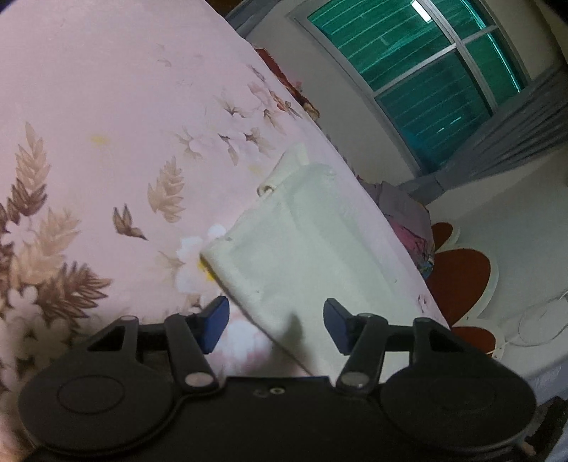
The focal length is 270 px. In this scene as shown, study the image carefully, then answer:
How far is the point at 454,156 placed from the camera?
61.99 inches

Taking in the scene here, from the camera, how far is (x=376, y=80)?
155.5 centimetres

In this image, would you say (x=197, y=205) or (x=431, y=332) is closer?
(x=431, y=332)

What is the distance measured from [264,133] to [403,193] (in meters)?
1.663

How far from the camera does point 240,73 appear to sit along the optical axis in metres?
0.312

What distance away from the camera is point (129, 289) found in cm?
10.2

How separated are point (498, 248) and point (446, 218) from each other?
1.948 ft

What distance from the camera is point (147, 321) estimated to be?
0.102 metres

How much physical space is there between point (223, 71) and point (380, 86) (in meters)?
1.779

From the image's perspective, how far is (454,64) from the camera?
4.241ft

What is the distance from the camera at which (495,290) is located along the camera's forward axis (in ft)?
3.661

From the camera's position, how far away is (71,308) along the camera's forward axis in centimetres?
7.8

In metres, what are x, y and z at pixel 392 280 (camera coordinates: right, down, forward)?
(0.189, 0.063, 0.411)

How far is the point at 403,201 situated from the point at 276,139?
1.560 m

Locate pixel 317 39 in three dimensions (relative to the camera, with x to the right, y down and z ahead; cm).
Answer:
(26.2, -142.5, 144.4)

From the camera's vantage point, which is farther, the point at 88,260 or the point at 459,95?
the point at 459,95

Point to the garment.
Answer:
[312,249]

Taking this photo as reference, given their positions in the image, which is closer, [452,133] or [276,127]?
[276,127]
